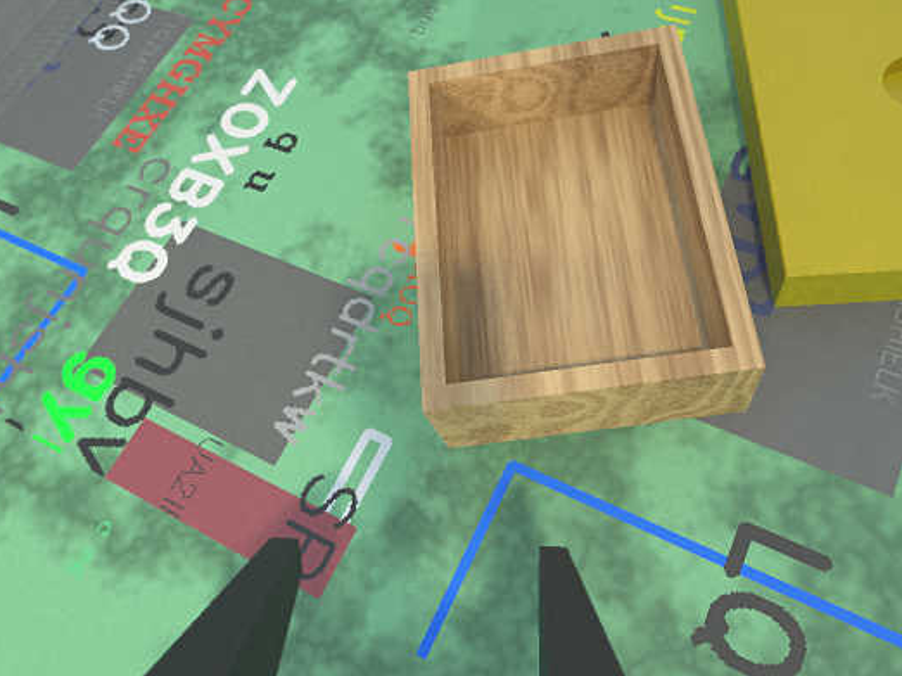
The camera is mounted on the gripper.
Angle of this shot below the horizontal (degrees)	63 deg
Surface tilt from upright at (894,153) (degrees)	90 deg
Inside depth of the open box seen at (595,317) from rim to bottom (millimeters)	26 millimeters
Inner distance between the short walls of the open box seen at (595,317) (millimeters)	97 millimeters
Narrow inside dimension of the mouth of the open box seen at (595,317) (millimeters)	68 millimeters
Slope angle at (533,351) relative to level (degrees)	0 deg
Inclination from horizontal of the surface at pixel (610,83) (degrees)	90 deg
